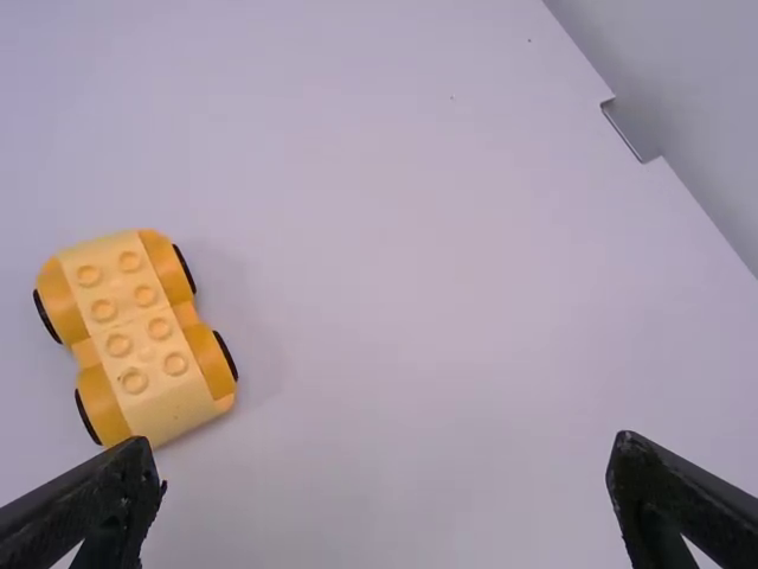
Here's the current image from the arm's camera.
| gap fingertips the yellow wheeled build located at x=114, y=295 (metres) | 0.142 |
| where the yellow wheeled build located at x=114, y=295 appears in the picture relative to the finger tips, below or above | above |
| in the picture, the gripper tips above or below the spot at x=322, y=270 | below |
